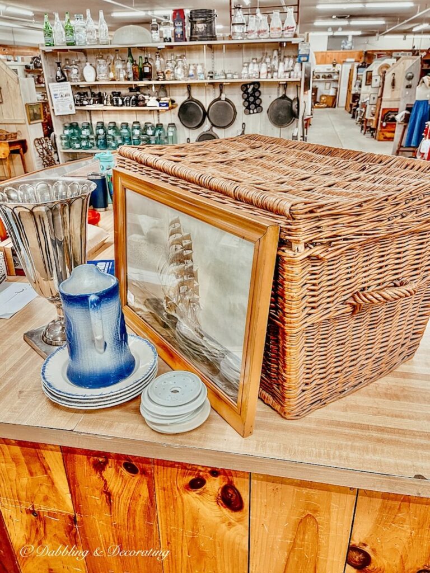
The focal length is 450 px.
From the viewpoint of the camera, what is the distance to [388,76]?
930cm

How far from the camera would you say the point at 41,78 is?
10.1m

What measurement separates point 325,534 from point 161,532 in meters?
0.32

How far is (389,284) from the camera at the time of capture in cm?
79

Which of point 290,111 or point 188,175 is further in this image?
point 290,111

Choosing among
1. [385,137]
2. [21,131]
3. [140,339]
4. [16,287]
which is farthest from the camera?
[385,137]

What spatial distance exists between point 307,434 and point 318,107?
20.9 m

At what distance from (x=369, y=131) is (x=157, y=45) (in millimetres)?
8247

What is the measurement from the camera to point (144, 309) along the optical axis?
1.06m

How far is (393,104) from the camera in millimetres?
9727

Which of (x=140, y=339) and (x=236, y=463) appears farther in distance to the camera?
(x=140, y=339)

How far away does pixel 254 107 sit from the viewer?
4.89 meters

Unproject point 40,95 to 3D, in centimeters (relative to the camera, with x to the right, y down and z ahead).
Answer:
(-375, -411, 970)

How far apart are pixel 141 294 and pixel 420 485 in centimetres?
68

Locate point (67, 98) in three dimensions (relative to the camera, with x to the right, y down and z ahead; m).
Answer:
(-1.65, -2.10, 5.04)

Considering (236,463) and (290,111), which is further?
(290,111)

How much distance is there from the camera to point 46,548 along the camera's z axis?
0.99 metres

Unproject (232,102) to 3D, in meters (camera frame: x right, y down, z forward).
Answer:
(0.19, -2.03, 4.96)

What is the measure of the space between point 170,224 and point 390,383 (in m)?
0.55

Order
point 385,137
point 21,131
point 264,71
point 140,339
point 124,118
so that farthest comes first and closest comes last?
point 385,137
point 21,131
point 124,118
point 264,71
point 140,339

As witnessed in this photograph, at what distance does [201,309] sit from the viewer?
2.80 feet

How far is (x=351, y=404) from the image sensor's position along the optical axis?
2.78 feet

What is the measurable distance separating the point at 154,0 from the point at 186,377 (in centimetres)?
1033
